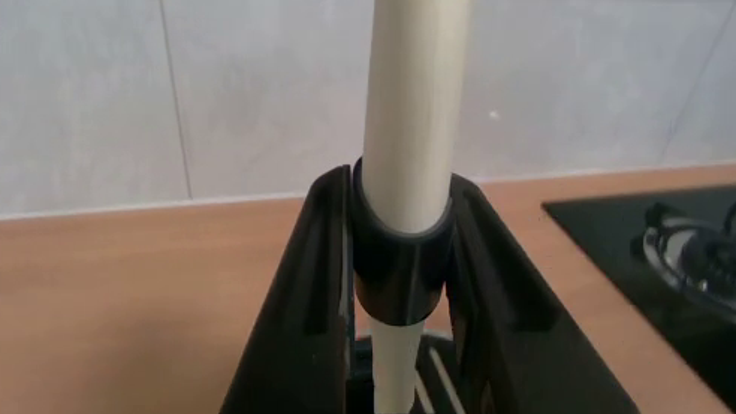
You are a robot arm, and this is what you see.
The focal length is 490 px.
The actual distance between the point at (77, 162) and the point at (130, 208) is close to 8.7 cm.
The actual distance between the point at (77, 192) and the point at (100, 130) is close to 9.9 cm.
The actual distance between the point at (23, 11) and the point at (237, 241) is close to 33.3 cm.
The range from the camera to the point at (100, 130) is 59.6 cm.
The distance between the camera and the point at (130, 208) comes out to 62.8 cm.
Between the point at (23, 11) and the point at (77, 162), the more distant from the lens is the point at (77, 162).
